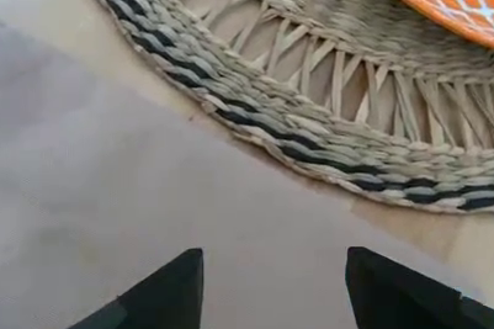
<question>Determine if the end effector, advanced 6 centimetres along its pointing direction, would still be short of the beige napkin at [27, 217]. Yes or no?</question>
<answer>no</answer>
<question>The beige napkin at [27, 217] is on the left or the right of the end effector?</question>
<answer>left</answer>
